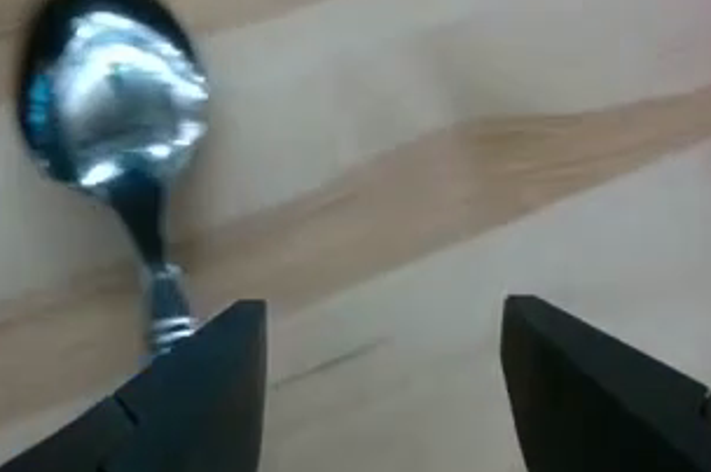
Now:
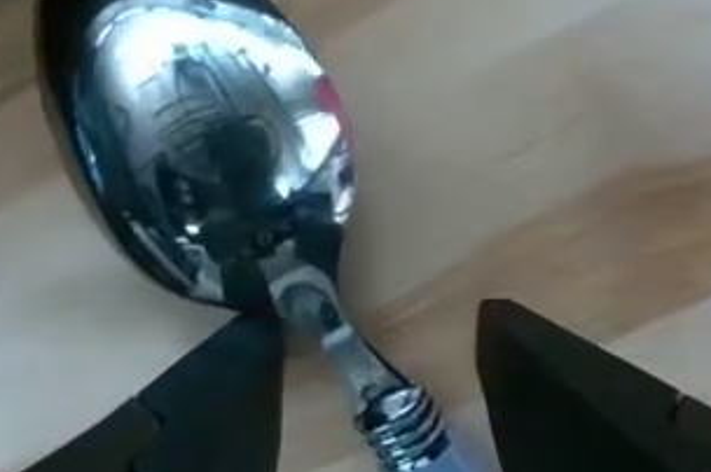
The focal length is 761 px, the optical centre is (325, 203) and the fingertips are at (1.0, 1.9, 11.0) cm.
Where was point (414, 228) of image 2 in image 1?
[288, 147]
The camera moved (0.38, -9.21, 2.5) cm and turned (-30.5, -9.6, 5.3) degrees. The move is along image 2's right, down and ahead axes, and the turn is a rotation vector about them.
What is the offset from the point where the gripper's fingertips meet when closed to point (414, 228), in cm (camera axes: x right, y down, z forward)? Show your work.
Same point in image 1: (288, 147)
Lens distortion: small
Without the rotation = (288, 147) rotated by (30.5, 9.6, -5.3) degrees = (397, -328)
Parallax in y = -328 − 228 = -556 px
Pixels from centre = -328 − 203 = -531 px
Depth = (focal length × move down − pixels from centre × move ahead) ÷ parallax = (761 × (-9.21) − (-531) × 2.5) ÷ (-556) = (-7008.81 − (-1327.5)) ÷ (-556) = -5681.31 ÷ (-556) = 10.2 cm
Right of the camera = (x − centre x) × depth ÷ focal length = (414 − 325) × 10.2 ÷ 761 = 1.2 cm
Down from the camera = (y − centre y) × depth ÷ focal length = (228 − 203) × 10.2 ÷ 761 = 0.3 cm
Offset = (right, down, depth) − fingertips = (1.2, 0.3, 10.2) − (1.0, 1.9, 11.0) = (0.2, -1.6, -0.8) cm
Between the fingers? maybe
